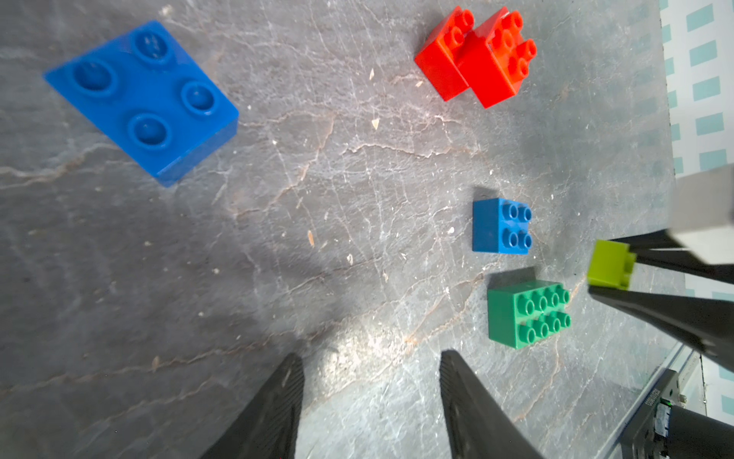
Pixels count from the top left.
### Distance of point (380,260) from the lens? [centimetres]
About 13.3 cm

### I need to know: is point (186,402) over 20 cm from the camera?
No

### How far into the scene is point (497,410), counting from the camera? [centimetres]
About 6.7 cm

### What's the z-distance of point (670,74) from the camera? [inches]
About 19.3 in

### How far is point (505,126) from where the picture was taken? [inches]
About 7.8 in

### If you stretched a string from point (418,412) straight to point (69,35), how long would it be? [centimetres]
About 20.4 cm

